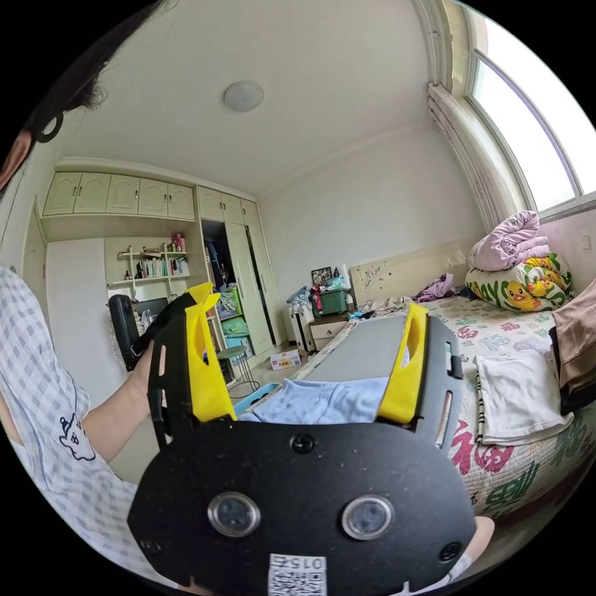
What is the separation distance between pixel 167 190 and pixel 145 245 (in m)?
1.002

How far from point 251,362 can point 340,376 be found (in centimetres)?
264.1

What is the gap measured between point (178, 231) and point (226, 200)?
114.0 centimetres

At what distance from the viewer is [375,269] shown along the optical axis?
2939 millimetres

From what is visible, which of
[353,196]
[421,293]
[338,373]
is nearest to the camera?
[338,373]

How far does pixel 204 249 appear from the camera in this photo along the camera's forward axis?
2860 mm

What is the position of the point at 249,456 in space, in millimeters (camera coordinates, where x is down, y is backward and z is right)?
(44, -40, -14)

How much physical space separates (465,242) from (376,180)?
1.848m

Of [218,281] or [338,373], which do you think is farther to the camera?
[218,281]

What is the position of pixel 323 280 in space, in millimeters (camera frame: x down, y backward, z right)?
(-331, -3468, 475)

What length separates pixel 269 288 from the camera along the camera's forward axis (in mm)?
3926

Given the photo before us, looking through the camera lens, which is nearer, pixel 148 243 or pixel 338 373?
pixel 338 373

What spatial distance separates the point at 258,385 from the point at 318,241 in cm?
272.1

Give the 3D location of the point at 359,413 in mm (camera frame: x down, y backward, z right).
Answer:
(438, -609, 229)

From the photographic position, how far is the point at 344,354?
1364 mm

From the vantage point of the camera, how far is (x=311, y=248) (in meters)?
3.588

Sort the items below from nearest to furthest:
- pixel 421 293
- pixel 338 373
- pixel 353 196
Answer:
1. pixel 338 373
2. pixel 421 293
3. pixel 353 196

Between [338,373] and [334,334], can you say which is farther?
[334,334]

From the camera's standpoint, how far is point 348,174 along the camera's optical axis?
3.000 metres

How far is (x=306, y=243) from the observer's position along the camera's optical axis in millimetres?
3628

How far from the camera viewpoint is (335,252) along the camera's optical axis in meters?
3.346

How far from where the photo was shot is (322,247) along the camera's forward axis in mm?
3474

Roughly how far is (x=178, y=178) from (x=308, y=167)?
8.227 ft
